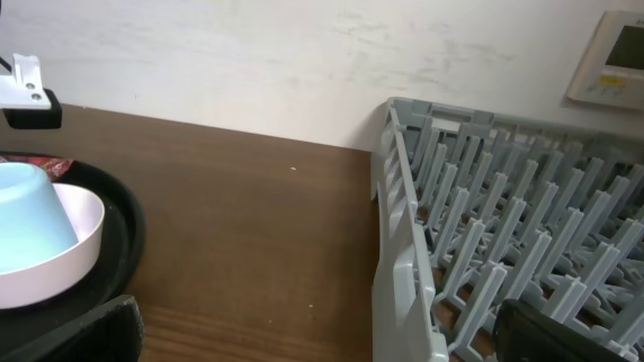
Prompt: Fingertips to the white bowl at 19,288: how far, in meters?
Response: 0.278 metres.

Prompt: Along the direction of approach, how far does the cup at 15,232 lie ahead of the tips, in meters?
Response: 0.147 metres.

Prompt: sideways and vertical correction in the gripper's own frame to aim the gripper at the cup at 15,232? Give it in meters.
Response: Left: 0.214 metres / down: 0.069 metres.

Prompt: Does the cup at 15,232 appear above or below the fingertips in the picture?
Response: Above.

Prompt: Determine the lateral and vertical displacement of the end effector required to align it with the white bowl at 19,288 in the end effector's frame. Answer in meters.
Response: Left: 0.216 metres / down: 0.110 metres.

